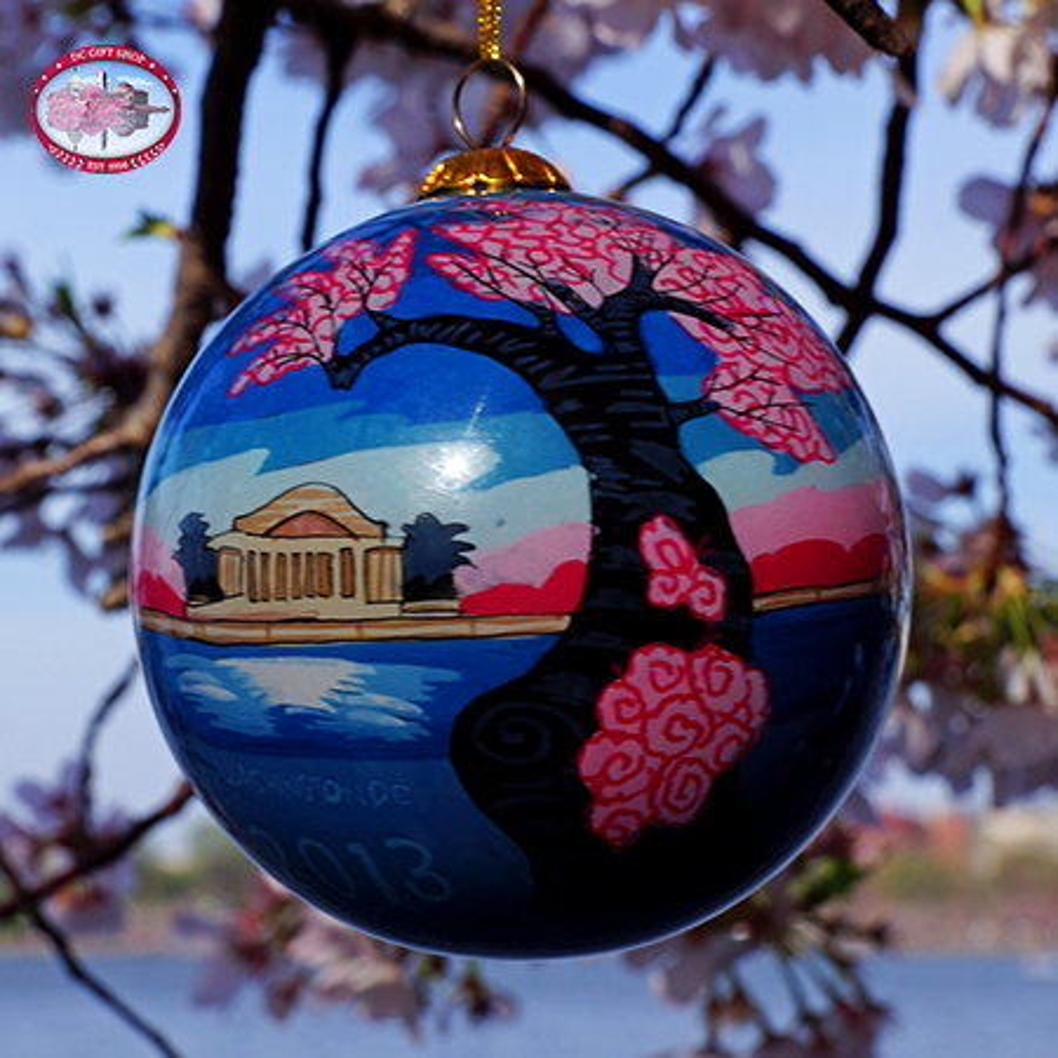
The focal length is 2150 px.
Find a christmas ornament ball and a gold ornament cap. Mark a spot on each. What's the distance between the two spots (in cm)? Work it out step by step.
Christmas ornament ball: pixel (520, 579), depth ~ 18.4 cm
Gold ornament cap: pixel (492, 172), depth ~ 21.9 cm
Offset in the image plane ~ 4.1 cm
Depth offset = 21.9 - 18.4 = 3.5 cm
Distance = sqrt(offset in the image plane**2 + depth offset**2) = sqrt(4.1**2 + 3.5**2) = 5.4 cm
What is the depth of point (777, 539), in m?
0.19
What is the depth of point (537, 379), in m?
0.19
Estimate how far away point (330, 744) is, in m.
0.19
